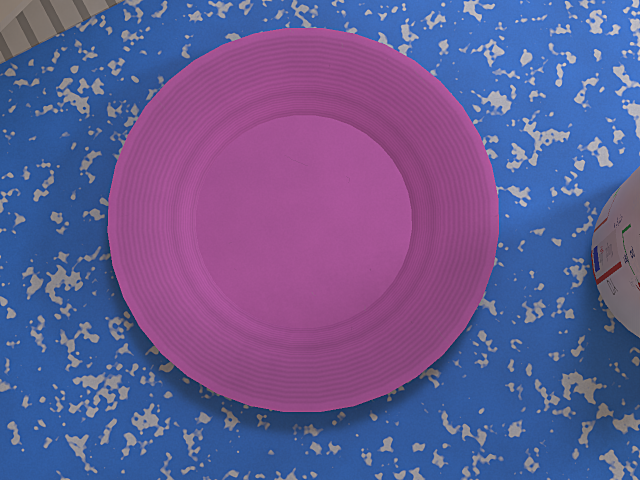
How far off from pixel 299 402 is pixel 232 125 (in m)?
0.12

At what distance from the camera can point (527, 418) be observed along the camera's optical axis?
572 millimetres

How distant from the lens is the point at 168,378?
1.893 feet

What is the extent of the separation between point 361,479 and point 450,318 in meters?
0.07

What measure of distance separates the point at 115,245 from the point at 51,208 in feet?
0.12

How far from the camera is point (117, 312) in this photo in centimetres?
58.2

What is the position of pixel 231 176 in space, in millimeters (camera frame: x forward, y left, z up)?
(587, 37, 27)

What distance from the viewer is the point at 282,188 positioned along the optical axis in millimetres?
586

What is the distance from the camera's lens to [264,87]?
587mm

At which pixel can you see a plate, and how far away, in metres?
(303,219), 0.583 metres

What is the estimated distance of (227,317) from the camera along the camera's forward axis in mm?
574

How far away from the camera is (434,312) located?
0.57m

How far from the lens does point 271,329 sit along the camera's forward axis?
1.885 ft

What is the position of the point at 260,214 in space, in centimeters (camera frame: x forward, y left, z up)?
(58.4, 2.5, 1.1)

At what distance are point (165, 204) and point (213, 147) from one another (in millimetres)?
32
